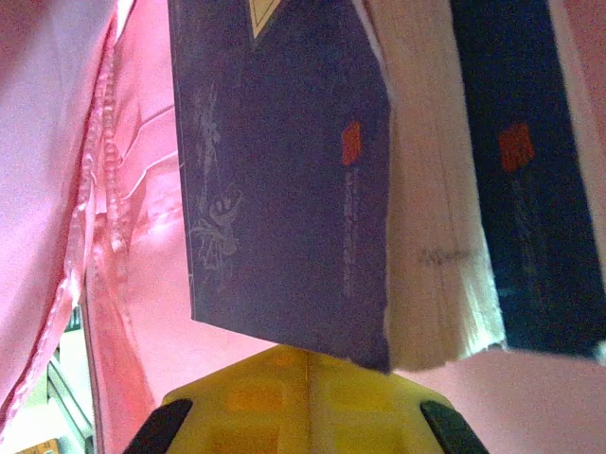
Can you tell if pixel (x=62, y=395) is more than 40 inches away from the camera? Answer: No.
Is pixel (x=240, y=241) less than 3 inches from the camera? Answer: No.
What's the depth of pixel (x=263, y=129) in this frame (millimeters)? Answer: ~87 millimeters.
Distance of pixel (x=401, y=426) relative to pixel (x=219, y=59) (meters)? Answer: ~0.099 meters.
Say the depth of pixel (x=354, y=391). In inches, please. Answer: ~2.8 inches.
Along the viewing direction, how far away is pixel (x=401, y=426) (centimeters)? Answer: ~5.8 centimeters.
